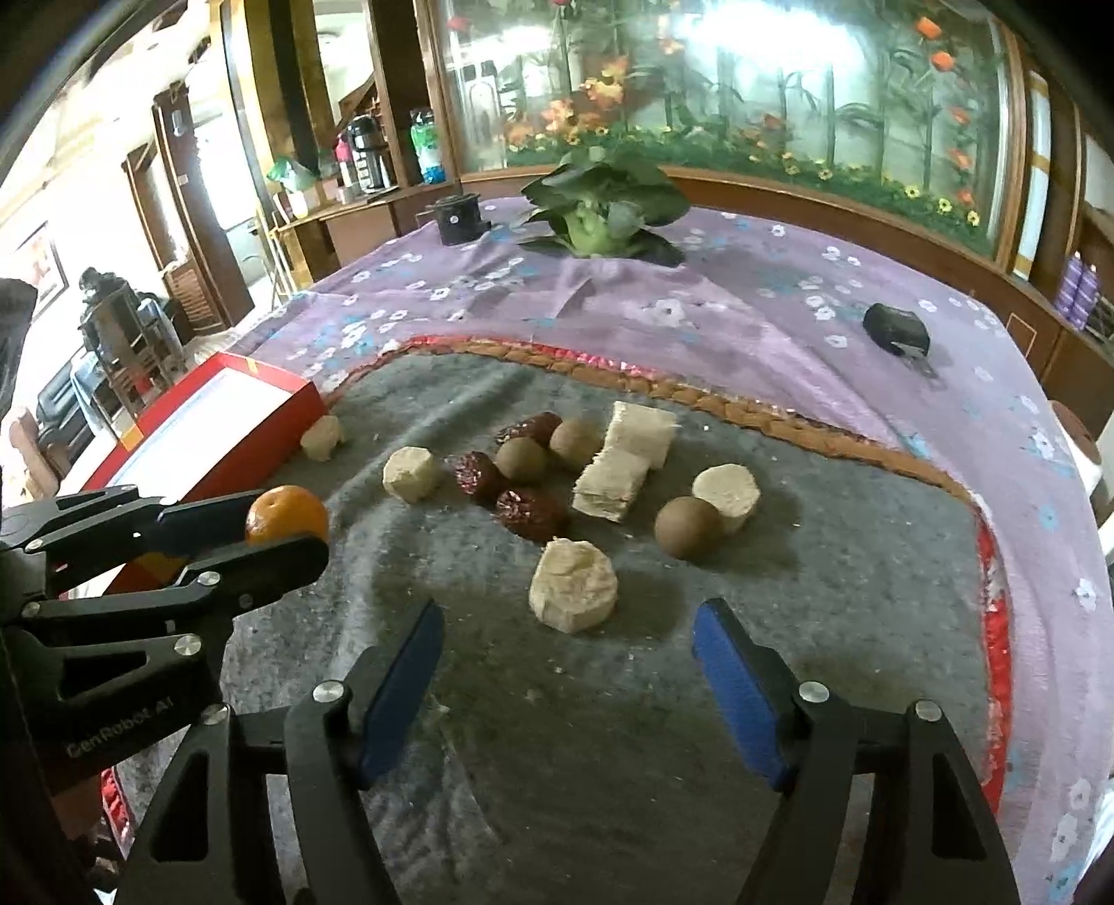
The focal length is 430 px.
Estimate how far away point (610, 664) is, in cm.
13.7
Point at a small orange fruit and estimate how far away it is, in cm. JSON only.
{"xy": [287, 510], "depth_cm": 12.8}
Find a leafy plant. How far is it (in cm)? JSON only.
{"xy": [601, 199], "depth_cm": 31.8}
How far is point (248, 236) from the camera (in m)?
2.870
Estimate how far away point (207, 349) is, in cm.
239.6
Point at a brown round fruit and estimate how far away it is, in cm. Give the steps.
Pixel: (686, 526)
Endpoints: (664, 550), (710, 504)
Size in pixels = sqrt((710 - 664)**2 + (550 - 504)**2) = 65 px
True size ~ 2.4 cm
Depth = focal length * true size / size in pixels = 430 * 2.4 / 65 = 15.9 cm
